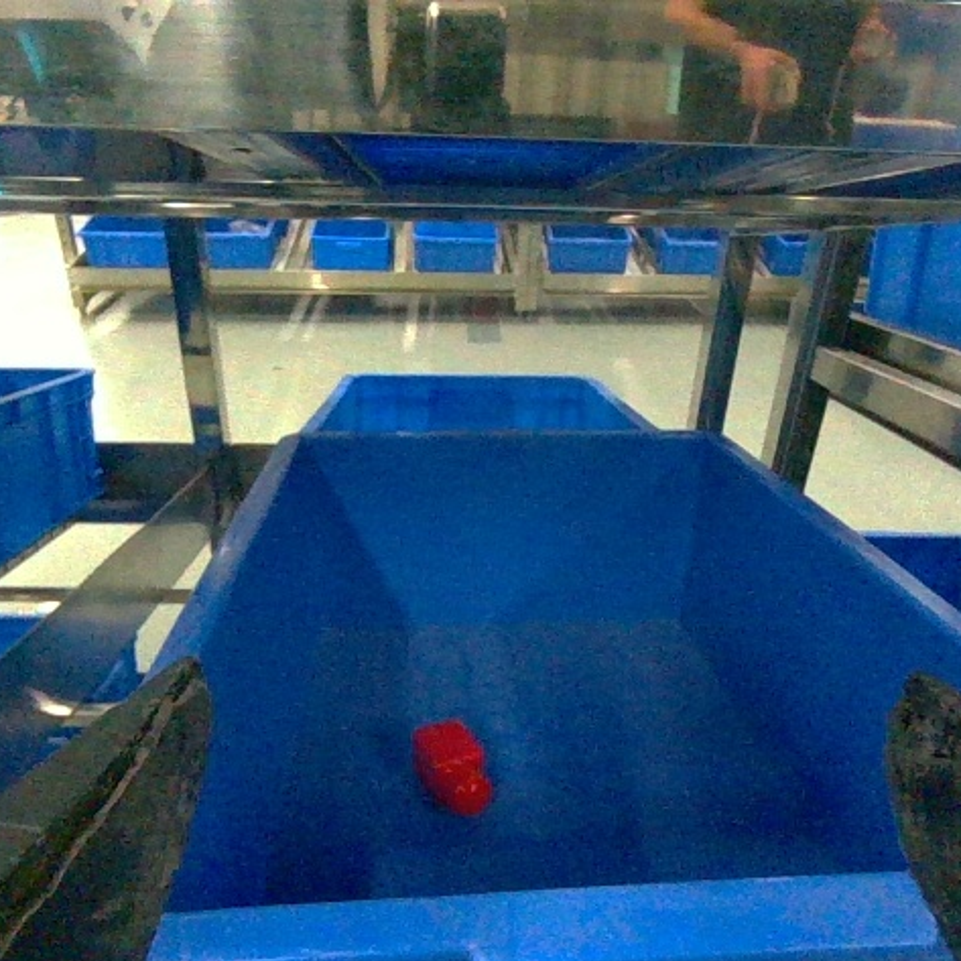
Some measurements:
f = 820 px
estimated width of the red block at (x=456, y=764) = 4.5 cm.
